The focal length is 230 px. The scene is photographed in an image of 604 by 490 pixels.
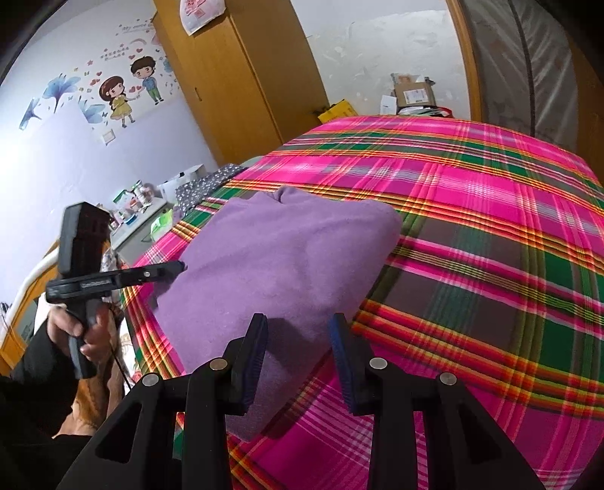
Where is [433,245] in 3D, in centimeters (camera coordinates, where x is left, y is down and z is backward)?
(-11.7, -1.2, -18.2)

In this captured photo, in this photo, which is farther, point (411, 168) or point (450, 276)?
point (411, 168)

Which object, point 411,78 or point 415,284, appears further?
point 411,78

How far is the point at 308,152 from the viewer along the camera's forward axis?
0.444m

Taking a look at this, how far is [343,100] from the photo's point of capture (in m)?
1.264

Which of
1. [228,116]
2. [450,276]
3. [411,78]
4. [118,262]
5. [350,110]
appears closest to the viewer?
[450,276]

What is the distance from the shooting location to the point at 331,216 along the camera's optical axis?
0.170 metres

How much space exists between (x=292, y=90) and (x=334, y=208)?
1.332 metres

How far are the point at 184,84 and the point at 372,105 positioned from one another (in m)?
1.272

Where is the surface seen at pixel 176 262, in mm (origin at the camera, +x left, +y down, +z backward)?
(135, 4, -226)

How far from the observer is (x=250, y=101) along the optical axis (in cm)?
102.8

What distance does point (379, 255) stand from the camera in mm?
152

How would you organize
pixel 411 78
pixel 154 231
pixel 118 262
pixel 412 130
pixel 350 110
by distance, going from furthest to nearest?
pixel 350 110, pixel 118 262, pixel 411 78, pixel 154 231, pixel 412 130

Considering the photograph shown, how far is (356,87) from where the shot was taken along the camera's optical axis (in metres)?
1.163

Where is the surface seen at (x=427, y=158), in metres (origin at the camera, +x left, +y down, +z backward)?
(-0.194, -0.154, -0.294)

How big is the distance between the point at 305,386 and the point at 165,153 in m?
1.831

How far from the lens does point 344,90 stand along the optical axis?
122.8 centimetres

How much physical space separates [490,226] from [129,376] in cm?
93.1

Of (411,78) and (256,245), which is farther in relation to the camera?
(411,78)

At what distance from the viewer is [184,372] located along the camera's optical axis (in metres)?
0.168

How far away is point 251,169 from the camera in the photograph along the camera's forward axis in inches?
18.94

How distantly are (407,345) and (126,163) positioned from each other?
181.1 cm

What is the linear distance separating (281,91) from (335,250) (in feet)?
4.308
